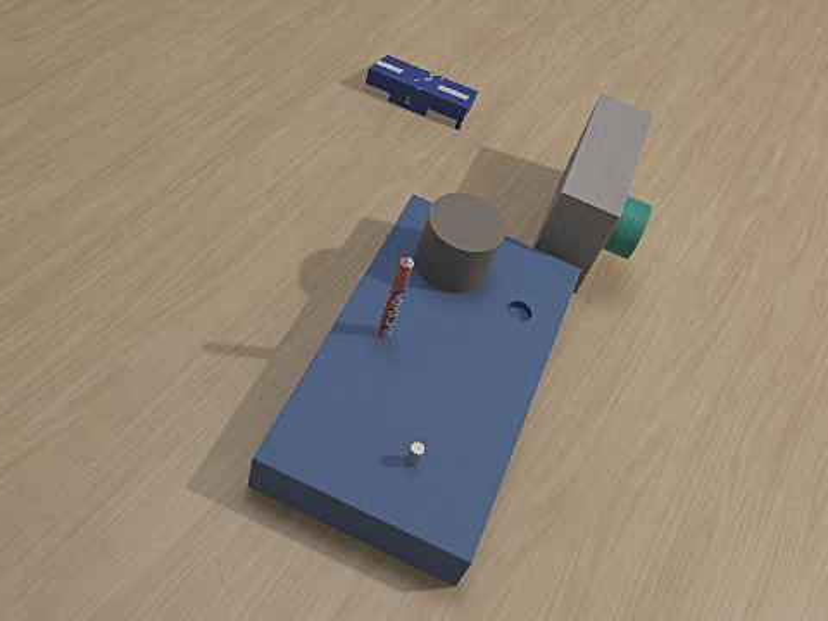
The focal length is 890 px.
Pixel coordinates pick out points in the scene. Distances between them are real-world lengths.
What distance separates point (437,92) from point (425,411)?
Approx. 28.5 centimeters
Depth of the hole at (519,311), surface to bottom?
Approx. 0.6 centimeters
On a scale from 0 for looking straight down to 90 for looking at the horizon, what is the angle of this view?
Approx. 40°
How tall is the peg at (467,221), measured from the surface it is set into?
Approx. 3.8 centimeters
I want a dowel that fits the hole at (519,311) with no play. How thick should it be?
Approx. 1.6 centimeters
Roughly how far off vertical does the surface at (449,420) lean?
Approx. 90°
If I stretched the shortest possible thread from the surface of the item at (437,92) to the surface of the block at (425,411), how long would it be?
Approx. 11.4 centimeters
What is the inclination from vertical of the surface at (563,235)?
Approx. 0°
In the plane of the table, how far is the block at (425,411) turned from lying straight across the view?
Approx. 68°
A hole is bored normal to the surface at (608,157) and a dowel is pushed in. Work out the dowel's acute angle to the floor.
Approx. 90°
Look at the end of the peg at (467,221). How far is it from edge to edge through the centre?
Approx. 4.6 centimeters
